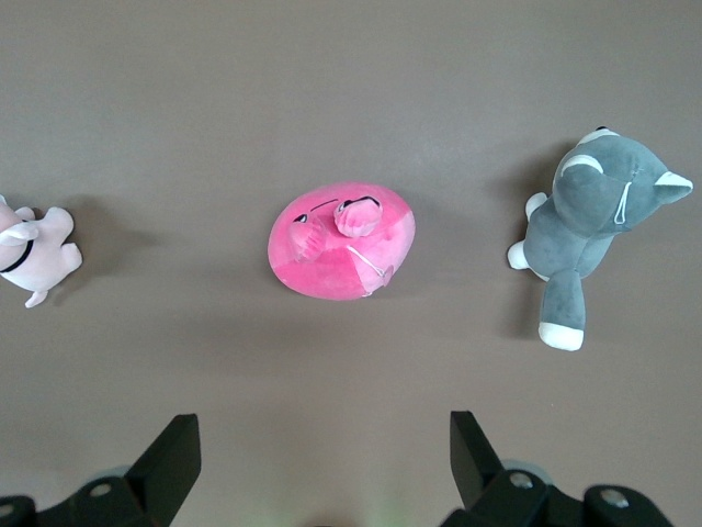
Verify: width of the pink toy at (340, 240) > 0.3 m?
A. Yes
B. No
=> B.
